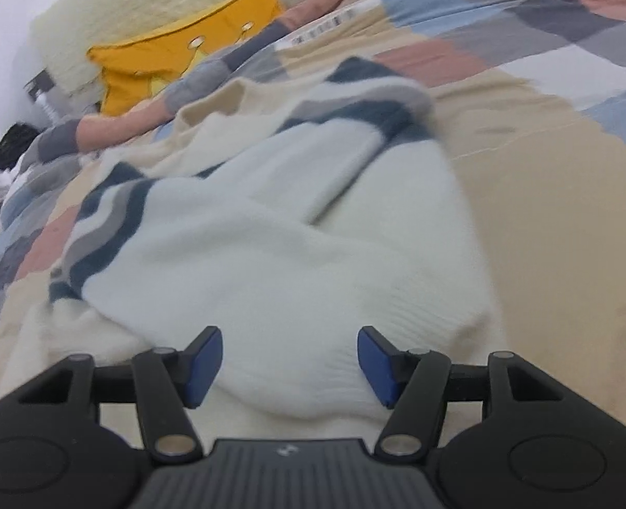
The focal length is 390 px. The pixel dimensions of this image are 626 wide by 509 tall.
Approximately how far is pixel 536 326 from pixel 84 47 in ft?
4.86

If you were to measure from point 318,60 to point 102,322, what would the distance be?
590mm

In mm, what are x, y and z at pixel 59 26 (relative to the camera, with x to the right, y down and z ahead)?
(-906, -822, 967)

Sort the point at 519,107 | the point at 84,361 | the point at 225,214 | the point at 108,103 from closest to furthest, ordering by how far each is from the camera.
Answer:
the point at 84,361
the point at 225,214
the point at 519,107
the point at 108,103

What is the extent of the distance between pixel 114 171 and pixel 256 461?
0.52 meters

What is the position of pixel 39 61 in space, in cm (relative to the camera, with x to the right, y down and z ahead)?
(-110.2, -77.8, 110.2)

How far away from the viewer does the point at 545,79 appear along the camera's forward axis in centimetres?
36.1

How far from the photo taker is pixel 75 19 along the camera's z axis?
0.96 meters

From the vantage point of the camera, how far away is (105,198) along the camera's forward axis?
406mm

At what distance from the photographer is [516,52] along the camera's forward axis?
43.2cm

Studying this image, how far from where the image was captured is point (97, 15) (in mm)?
970

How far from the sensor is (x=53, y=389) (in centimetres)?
7.0

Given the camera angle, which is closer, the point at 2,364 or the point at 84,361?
the point at 84,361

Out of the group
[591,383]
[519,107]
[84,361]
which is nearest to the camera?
[84,361]

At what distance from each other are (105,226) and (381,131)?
0.31 meters

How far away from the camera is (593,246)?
0.651 ft

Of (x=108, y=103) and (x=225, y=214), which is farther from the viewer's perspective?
(x=108, y=103)

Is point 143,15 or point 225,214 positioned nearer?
point 225,214

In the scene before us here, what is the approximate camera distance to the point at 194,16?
3.185 ft

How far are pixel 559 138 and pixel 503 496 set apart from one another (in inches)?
13.24

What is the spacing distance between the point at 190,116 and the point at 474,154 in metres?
0.46

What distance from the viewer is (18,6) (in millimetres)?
918

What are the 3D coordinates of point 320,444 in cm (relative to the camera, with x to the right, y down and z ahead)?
(0.2, 3.1, 5.7)
